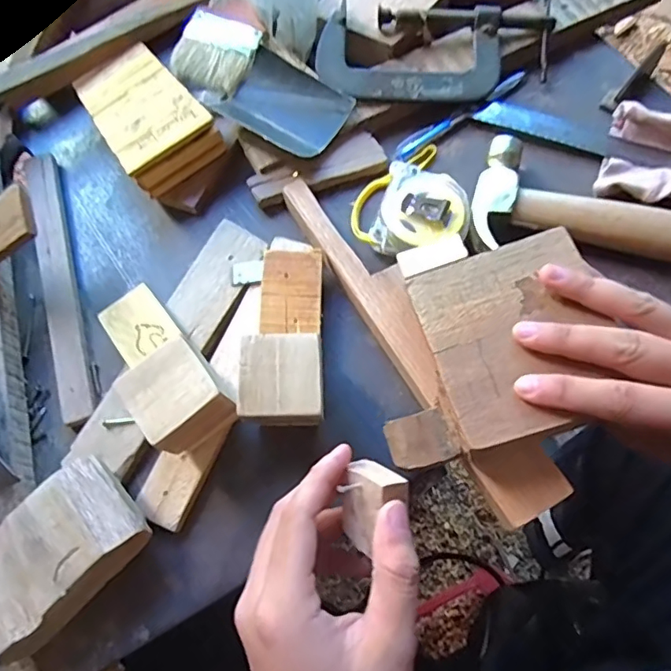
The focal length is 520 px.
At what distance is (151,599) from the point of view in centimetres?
31.5

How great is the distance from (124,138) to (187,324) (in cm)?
16.0

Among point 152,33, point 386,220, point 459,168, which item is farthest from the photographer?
point 152,33

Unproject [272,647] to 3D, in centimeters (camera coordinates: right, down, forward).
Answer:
(-2.7, 13.4, 22.5)

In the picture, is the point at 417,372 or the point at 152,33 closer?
the point at 417,372

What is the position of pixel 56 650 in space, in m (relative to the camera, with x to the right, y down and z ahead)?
(-0.163, 0.184, 0.306)

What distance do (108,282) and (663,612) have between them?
1.722 feet

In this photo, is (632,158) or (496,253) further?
(632,158)

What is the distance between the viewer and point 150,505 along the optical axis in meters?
0.326

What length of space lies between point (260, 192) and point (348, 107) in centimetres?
9.8

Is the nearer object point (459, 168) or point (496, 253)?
point (496, 253)

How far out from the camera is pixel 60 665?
1.004 ft

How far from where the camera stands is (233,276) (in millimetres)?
385

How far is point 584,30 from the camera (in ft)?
1.490

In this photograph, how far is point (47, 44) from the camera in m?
0.485

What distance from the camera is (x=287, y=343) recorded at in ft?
1.023

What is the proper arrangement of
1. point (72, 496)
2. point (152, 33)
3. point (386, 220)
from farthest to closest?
point (152, 33), point (386, 220), point (72, 496)

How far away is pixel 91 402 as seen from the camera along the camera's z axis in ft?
1.177

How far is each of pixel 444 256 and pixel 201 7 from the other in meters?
0.331

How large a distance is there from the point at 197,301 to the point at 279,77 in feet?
0.668

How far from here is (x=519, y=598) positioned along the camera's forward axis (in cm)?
45.2

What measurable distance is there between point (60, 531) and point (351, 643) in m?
0.172

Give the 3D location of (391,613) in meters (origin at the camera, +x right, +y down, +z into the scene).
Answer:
(0.025, 0.122, 0.230)
